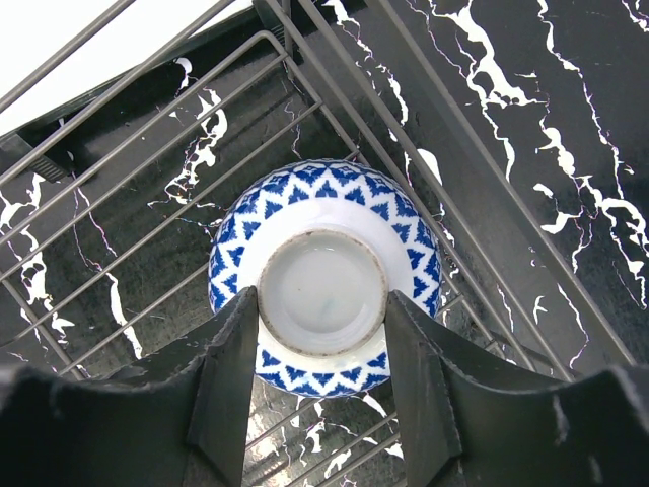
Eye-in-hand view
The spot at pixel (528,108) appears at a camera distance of 22 centimetres.
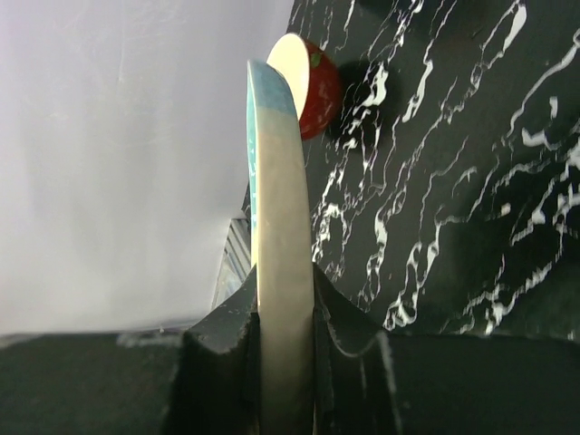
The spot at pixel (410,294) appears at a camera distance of 31 centimetres.
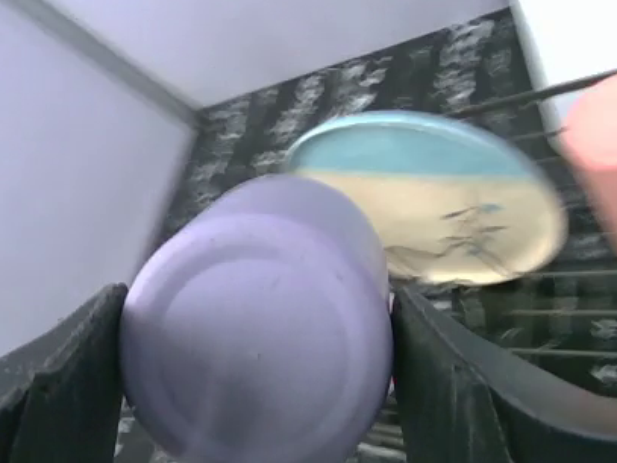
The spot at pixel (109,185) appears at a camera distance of 90 centimetres.
